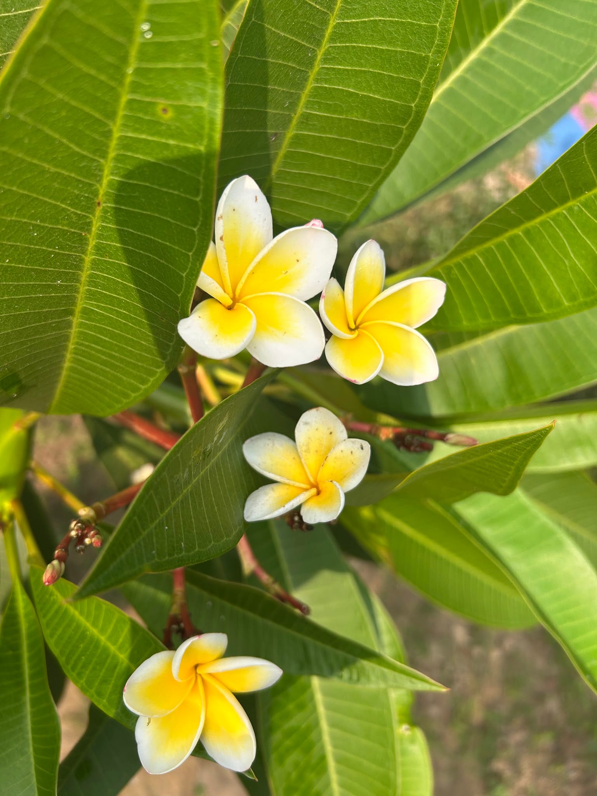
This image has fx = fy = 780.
[request] Which one is farther, camera-wise: the plumeria flower at pixel column 259, row 285 or the glossy green leaf at pixel column 271, row 632?
[reply] The glossy green leaf
[request] Let's figure out how wide the reddish branch at pixel column 266, row 576 is.
[reply] ~0.6 centimeters
[request] Grasp planning: width of the yellow flower petal at pixel column 241, row 229?
[reply] ~2.0 centimeters
[request] Tell me how long the plumeria flower at pixel column 259, row 285 is, end to end.
[reply] ~6.5 centimeters
[request] Now determine: the yellow flower petal at pixel column 241, row 229 or the reddish branch at pixel column 266, row 576, which is farther from the camera?
[reply] The reddish branch
[request] From end to end, how long is the yellow flower petal at pixel column 241, row 229?
[reply] ~4.3 centimeters
